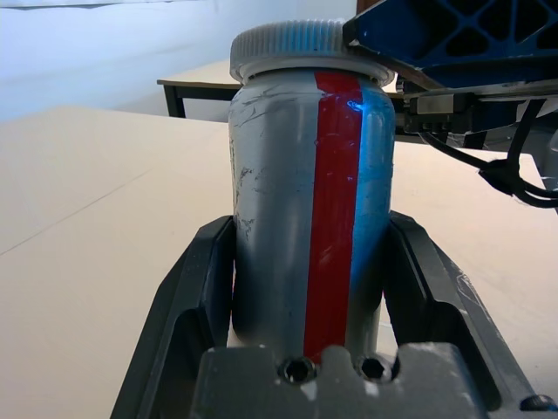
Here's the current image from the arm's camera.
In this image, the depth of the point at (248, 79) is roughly 10 cm.
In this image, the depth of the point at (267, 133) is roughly 9 cm.
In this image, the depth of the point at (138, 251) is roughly 39 cm.
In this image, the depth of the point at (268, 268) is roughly 10 cm.
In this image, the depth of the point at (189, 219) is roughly 45 cm.
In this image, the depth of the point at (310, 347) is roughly 10 cm.
